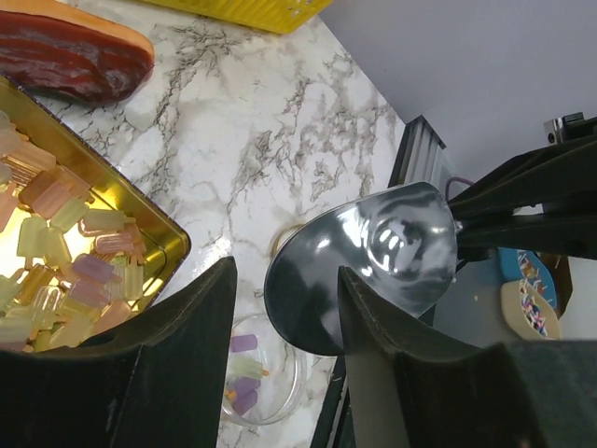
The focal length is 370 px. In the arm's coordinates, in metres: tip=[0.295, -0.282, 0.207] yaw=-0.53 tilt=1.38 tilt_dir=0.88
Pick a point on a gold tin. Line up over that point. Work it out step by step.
Gold tin: pixel (166, 242)
Spot straight below the gripper: (267, 281)
Offset right in the picture: about 0.002 m
Offset up in the picture: about 0.070 m
Picture right, in the arm's axes = (cos(yaw), sin(yaw)) = (cos(-0.53), sin(-0.53)) = (0.863, -0.506)
Picture up, in the arm's axes = (-sin(yaw), cos(yaw)) = (0.506, 0.863)
Move = offset right * picture right + offset up * picture up = 0.002 * (0.863, -0.506) + 0.070 * (0.506, 0.863) = (0.037, 0.059) m
Target = tip + move = (0.295, -0.282) + (0.037, 0.059) = (0.332, -0.223) m
Distance to move = sqrt(0.037^2 + 0.059^2) = 0.070 m
Lined up to begin with (within 0.02 m)? 0.070 >= 0.02, so no
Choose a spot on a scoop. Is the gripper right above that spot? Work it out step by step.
Scoop: pixel (395, 235)
Spot straight below the gripper: (267, 281)
Offset right in the picture: about 0.047 m
Offset up in the picture: about 0.024 m
Picture right, in the arm's axes = (cos(yaw), sin(yaw)) = (cos(-0.53), sin(-0.53)) = (0.863, -0.506)
Picture up, in the arm's axes = (-sin(yaw), cos(yaw)) = (0.506, 0.863)
Move = offset right * picture right + offset up * picture up = 0.047 * (0.863, -0.506) + 0.024 * (0.506, 0.863) = (0.053, -0.003) m
Target = tip + move = (0.295, -0.282) + (0.053, -0.003) = (0.348, -0.285) m
Distance to move = sqrt(0.053^2 + (-0.003)^2) = 0.053 m
Lined up (within 0.02 m)? 0.053 >= 0.02, so no
